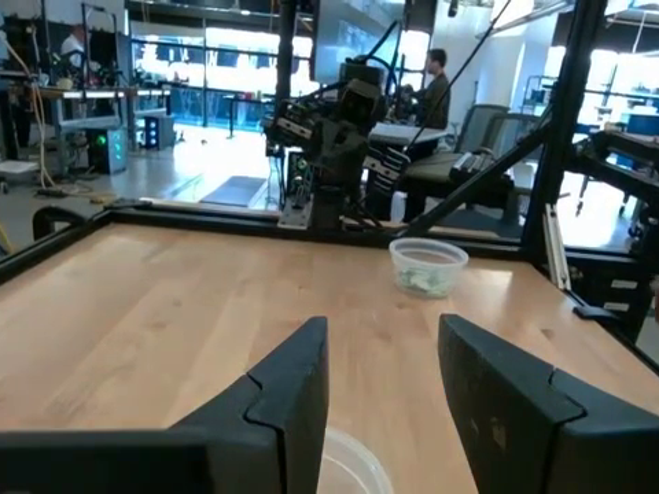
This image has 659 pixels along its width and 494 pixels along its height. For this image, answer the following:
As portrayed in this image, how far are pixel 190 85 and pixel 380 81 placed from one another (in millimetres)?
4743

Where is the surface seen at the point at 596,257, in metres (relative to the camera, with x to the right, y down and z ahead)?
(0.475, 0.018, 0.774)

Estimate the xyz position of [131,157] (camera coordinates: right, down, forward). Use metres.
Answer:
(-2.266, -1.028, 5.123)

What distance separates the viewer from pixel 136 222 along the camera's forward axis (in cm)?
76.7

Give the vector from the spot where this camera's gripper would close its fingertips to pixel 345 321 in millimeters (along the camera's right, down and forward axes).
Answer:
(5, 65, 397)

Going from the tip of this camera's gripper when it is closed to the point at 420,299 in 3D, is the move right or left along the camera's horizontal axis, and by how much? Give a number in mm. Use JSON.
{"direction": "right", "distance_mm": 107}

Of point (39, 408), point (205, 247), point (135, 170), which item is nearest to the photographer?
point (39, 408)

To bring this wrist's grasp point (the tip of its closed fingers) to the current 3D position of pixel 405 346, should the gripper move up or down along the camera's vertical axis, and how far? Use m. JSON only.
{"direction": "down", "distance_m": 0.085}

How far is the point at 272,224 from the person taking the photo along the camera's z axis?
2.543 ft

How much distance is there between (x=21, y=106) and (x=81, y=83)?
0.565 meters

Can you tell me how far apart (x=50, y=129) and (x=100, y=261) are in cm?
453.5

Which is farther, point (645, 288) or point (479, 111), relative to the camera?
point (479, 111)

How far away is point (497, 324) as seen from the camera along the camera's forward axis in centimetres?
53.7

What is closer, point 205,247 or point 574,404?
point 574,404

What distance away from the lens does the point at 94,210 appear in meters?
0.751

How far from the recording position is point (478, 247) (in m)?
0.778

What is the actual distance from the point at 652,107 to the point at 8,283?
217.16 inches

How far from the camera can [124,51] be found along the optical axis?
15.242 ft

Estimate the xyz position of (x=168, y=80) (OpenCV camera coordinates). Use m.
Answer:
(-1.742, -1.803, 4.838)

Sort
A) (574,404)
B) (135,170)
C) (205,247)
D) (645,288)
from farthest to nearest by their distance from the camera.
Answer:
(135,170) > (645,288) > (205,247) > (574,404)

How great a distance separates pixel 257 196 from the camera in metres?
4.029

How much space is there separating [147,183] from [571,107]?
399.5 cm

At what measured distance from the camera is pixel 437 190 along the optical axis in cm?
116.5

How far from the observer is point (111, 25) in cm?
454.8

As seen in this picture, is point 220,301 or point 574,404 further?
point 220,301

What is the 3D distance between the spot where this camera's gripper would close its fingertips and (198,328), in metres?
0.391

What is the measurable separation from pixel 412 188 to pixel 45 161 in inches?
171.48
